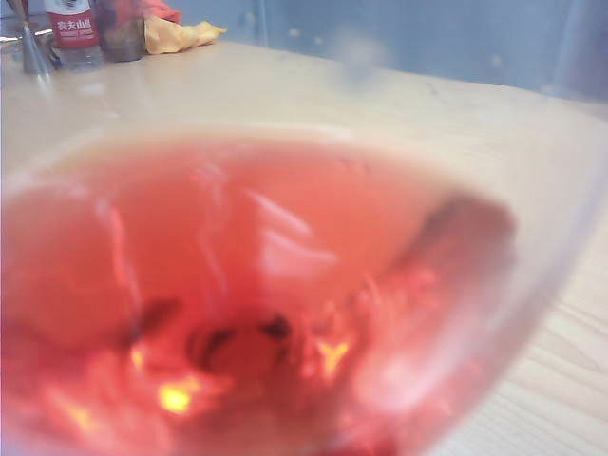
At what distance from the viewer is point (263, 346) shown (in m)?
0.210

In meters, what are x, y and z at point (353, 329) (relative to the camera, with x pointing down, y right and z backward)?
(0.052, 0.022, -0.218)

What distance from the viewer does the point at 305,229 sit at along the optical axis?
30.7 centimetres

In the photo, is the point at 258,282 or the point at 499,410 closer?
the point at 499,410

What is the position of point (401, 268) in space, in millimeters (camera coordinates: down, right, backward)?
(26, 57, -266)

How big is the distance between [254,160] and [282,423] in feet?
0.922

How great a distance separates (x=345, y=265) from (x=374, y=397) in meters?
0.095

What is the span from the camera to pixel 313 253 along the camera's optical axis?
0.281 meters

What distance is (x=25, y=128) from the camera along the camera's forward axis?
1.595 feet

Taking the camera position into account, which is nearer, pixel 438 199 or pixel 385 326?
pixel 385 326

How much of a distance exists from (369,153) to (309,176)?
81 mm

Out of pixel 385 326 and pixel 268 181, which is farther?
pixel 268 181

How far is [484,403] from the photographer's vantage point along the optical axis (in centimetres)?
18.8

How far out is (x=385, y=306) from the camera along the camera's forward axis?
234 millimetres

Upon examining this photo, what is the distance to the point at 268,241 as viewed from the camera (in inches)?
11.57

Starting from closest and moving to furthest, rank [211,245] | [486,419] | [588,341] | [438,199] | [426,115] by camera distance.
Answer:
1. [486,419]
2. [588,341]
3. [211,245]
4. [438,199]
5. [426,115]

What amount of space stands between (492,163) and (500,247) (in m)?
0.140

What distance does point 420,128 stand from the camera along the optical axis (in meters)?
0.482

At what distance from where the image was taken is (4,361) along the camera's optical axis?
20.5 cm

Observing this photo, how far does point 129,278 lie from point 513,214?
0.270 meters

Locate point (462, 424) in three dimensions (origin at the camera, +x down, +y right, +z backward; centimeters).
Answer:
(8.2, 6.3, -17.9)

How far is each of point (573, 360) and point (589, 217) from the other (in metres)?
0.156

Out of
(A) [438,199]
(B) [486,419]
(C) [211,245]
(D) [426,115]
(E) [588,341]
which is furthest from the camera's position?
(D) [426,115]
